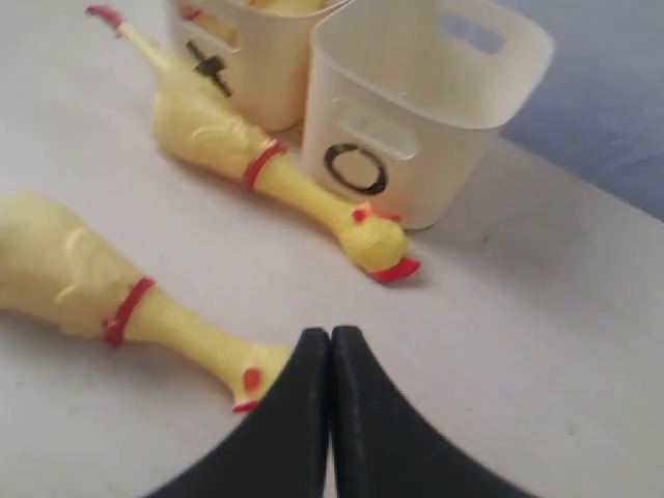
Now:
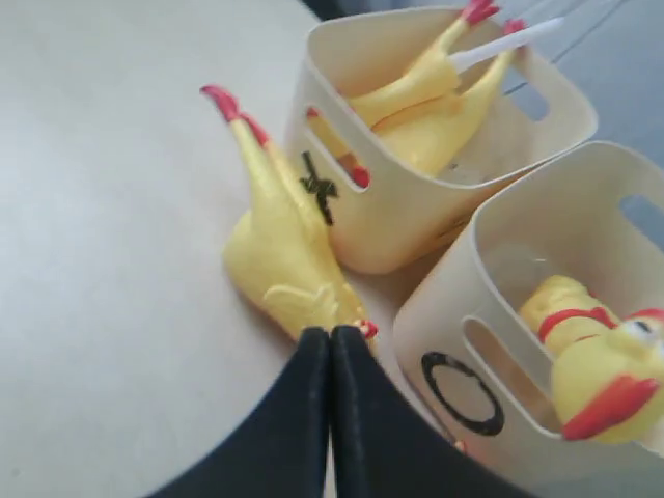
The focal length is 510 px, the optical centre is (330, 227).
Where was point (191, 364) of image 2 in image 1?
[152, 213]
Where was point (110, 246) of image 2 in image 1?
[57, 155]
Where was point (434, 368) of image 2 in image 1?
[333, 163]
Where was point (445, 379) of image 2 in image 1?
[342, 165]
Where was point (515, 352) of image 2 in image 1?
[368, 104]
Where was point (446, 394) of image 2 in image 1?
[348, 178]
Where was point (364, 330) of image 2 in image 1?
[271, 144]
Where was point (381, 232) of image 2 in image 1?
[266, 82]
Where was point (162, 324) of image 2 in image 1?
[119, 194]
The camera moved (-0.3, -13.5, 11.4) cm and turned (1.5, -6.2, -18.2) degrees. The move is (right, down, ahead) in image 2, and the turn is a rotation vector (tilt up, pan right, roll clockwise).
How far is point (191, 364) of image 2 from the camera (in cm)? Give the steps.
Match in image 1: (152, 213)
Lens distortion: small
Without the rotation = (152, 213) rotated by (-1.5, 6.2, 18.2) degrees = (222, 182)
Parallax in y = 182 - 364 = -182 px
Pixels from centre = 182 - 227 = -45 px
Depth = (focal length × move down - pixels from centre × move ahead) / parallax = (510 × (-13.5) - (-45) × 11.4) / (-182) = (-6885 - (-513)) / (-182) = -6372 / (-182) = 35.0 cm
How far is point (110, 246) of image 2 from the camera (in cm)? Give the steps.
Match in image 1: (57, 155)
Lens distortion: small
Without the rotation = (57, 155) rotated by (-1.5, 6.2, 18.2) degrees = (156, 102)
Parallax in y = 102 - 246 = -144 px
Pixels from centre = 102 - 227 = -125 px
Depth = (focal length × move down - pixels from centre × move ahead) / parallax = (510 × (-13.5) - (-125) × 11.4) / (-144) = (-6885 - (-1425)) / (-144) = -5460 / (-144) = 37.9 cm
